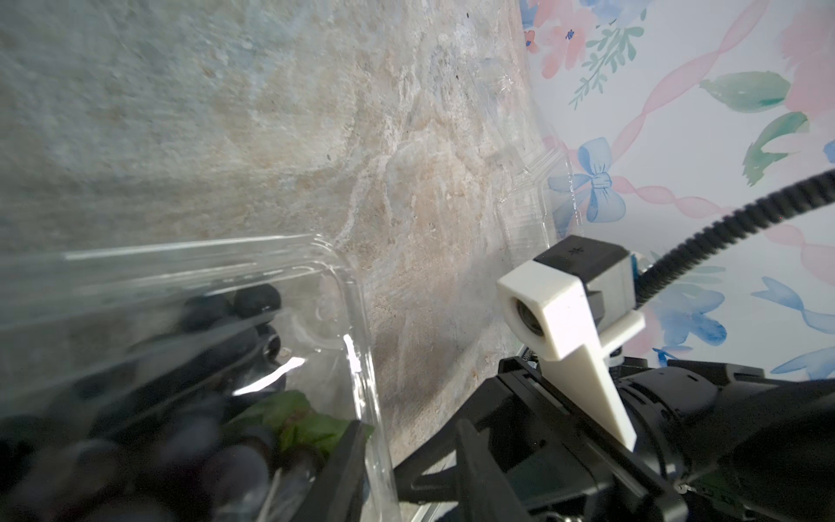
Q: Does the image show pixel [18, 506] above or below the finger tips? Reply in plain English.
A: In the image, pixel [18, 506] is below the finger tips.
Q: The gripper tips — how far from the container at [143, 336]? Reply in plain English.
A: Straight-line range from the fingertips to the container at [143, 336]: 4.2 inches.
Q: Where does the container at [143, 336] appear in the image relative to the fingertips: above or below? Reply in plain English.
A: The container at [143, 336] appears above the fingertips in the image.
